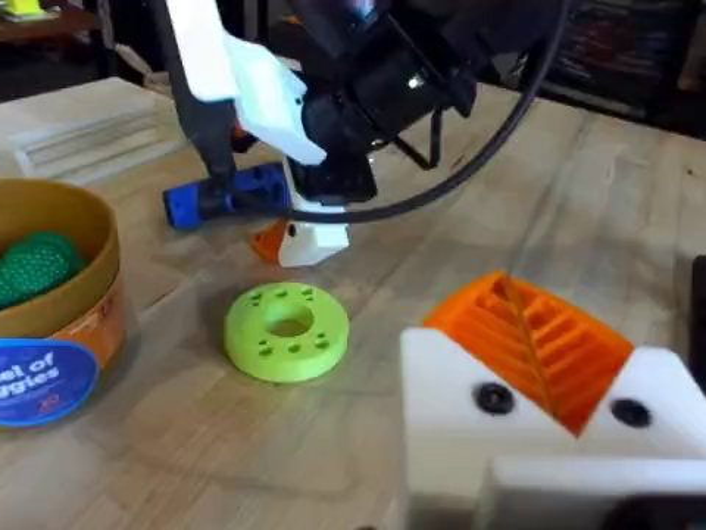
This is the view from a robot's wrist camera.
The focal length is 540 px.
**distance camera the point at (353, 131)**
About 0.357 m.

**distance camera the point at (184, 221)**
About 0.495 m.

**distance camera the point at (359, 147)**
About 0.371 m.

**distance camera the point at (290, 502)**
About 0.296 m.

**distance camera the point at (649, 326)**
About 0.447 m.

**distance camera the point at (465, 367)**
About 0.122 m.

